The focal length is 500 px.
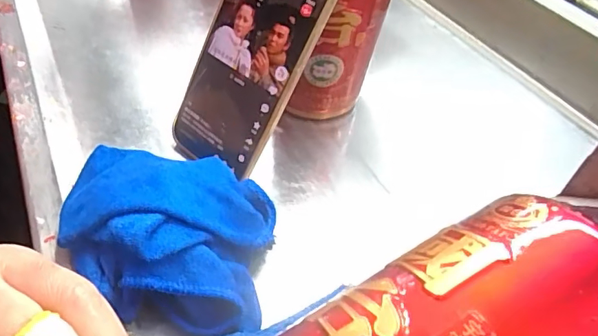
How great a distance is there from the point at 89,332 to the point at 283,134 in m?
0.263

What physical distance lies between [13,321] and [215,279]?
134 mm

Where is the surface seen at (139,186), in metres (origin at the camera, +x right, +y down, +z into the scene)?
(-0.095, 0.011, 0.287)

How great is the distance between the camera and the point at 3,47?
422mm

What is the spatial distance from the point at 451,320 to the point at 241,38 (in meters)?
0.234

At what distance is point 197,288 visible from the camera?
26.4 cm

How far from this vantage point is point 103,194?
295 millimetres

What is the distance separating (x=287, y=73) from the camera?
0.318m

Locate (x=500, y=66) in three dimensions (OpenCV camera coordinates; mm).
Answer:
(175, -91, 486)

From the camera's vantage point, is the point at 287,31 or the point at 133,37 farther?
the point at 133,37

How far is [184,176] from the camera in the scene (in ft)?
0.986

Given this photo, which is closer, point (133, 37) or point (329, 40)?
point (329, 40)

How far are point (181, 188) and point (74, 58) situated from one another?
0.771ft

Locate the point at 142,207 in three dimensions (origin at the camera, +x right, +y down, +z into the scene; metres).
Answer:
(-0.088, 0.022, 0.272)

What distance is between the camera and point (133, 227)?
0.866ft

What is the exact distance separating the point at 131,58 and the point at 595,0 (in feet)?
1.385

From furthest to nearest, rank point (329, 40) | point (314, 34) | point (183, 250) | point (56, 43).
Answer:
point (56, 43) → point (329, 40) → point (314, 34) → point (183, 250)

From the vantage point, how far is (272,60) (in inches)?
12.71

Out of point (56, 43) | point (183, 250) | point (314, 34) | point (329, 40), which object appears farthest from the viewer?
point (56, 43)

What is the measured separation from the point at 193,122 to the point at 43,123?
12.5 cm

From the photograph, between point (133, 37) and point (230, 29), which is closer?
point (230, 29)

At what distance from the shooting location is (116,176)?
30.9 centimetres

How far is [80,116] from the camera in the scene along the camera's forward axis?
0.386m
